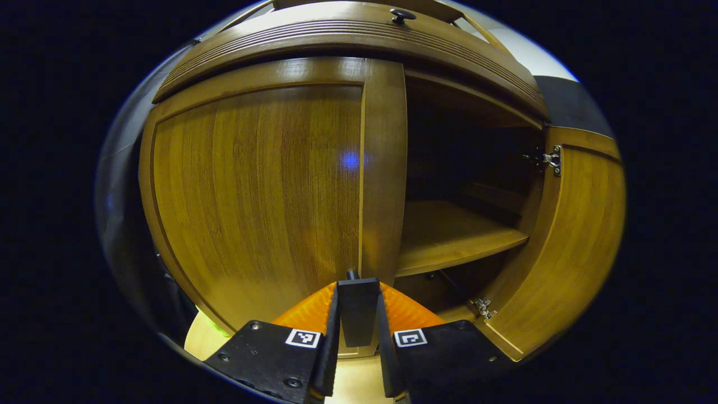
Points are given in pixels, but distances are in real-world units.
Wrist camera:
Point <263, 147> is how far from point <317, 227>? 2.5 inches
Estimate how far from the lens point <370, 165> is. 3.7 inches
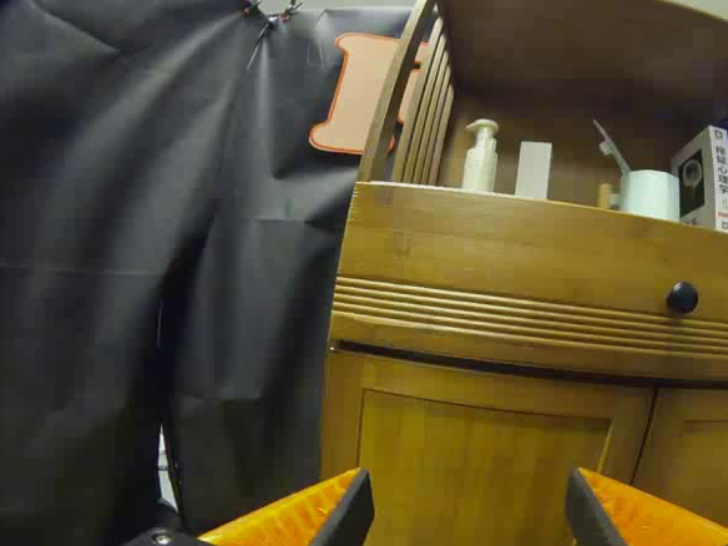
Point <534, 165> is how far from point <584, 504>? 22.2 inches
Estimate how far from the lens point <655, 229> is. 9.7 inches
